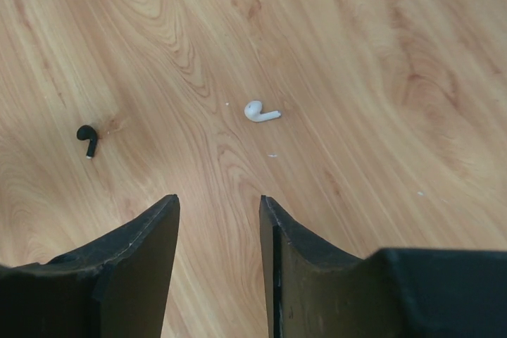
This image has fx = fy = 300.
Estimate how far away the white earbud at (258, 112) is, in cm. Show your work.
Real span ≈ 2.5 cm
Edge pixels: (246, 106), (271, 119)
Apparent span = √((271 - 246)² + (119 - 106)²) = 28 px
Depth = focal length × real span / apparent span = 300 × 2.5 / 28 = 26.8 cm
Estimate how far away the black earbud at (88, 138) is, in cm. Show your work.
Real span ≈ 2.6 cm
Edge pixels: (82, 125), (95, 151)
Apparent span = √((95 - 82)² + (151 - 125)²) = 29 px
Depth = focal length × real span / apparent span = 300 × 2.6 / 29 = 26.9 cm
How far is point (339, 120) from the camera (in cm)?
26.7
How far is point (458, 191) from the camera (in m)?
0.246
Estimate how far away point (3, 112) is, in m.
0.316
